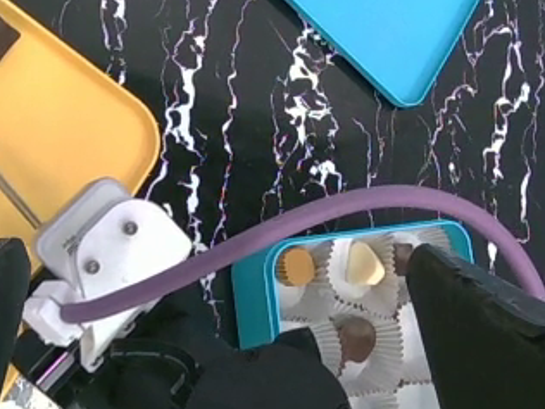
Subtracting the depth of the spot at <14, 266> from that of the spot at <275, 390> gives 8.4 centimeters.
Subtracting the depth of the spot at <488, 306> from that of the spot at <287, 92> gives 43.1 centimeters.
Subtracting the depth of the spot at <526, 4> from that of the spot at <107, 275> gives -45.3 centimeters.
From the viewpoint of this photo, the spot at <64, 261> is 23.9 centimeters away.
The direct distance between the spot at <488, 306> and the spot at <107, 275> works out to 16.1 centimeters.
